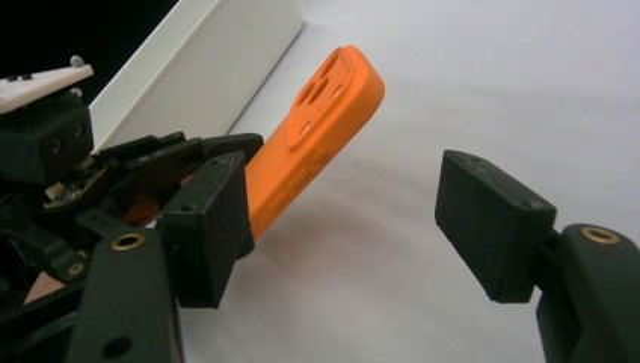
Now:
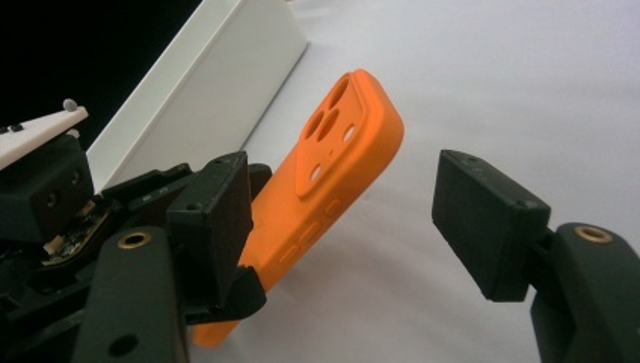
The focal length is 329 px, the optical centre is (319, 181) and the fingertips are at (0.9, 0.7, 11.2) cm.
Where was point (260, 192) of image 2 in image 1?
[252, 159]
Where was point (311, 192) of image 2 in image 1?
[300, 144]
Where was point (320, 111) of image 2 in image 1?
[312, 82]
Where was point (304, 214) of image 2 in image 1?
[293, 162]
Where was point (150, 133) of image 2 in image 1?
[150, 93]
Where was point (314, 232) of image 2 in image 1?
[302, 179]
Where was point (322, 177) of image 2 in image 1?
[310, 130]
